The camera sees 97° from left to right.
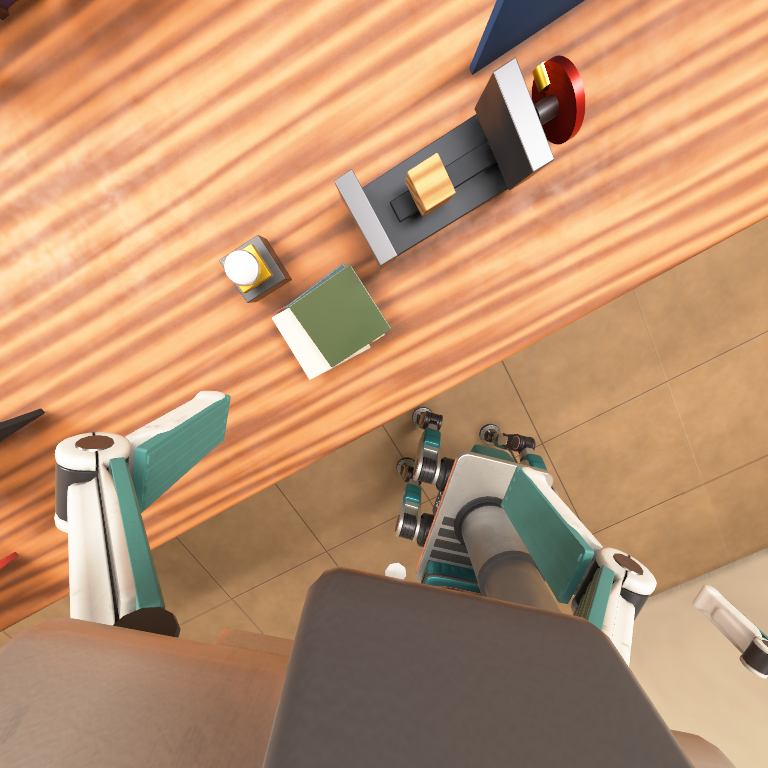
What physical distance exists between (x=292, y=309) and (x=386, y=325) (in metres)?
0.165

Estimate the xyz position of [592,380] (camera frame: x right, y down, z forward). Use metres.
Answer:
(0.930, -0.016, 1.503)

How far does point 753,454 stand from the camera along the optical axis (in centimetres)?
161.4

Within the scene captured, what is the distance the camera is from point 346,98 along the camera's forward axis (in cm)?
53.5

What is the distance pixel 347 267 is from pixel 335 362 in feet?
0.541

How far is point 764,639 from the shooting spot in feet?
0.920

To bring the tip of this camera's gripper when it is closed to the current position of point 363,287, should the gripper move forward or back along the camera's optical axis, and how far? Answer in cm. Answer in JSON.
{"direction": "forward", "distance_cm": 40.6}

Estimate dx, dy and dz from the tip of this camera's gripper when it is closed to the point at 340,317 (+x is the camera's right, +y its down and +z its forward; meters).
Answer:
(-0.070, -0.150, 0.419)

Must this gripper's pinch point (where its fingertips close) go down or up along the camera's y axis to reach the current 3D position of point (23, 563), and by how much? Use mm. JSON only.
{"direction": "down", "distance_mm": 374}

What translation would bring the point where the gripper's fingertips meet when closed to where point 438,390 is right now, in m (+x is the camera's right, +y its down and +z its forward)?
(0.114, -0.021, 0.499)

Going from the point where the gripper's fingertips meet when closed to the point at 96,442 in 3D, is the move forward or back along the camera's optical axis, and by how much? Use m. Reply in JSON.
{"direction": "back", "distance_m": 0.070}

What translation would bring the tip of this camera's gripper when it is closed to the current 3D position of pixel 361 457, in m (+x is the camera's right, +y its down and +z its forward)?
(-0.101, 0.312, 1.421)

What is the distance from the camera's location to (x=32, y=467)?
2.303 feet

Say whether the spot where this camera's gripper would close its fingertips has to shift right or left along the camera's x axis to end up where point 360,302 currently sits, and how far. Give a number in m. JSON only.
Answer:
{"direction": "left", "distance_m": 0.035}

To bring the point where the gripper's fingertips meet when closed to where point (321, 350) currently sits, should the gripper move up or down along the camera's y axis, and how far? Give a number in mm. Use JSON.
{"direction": "up", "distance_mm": 94}

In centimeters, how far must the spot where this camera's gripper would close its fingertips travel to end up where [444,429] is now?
142.8

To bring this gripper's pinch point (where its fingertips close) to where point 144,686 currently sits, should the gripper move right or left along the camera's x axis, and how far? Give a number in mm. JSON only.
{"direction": "left", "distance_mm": 21}

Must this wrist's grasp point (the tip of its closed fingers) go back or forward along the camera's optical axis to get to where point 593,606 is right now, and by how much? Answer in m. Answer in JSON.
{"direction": "back", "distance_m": 0.078}

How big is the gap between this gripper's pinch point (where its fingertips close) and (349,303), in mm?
451

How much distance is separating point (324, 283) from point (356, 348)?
12.3cm
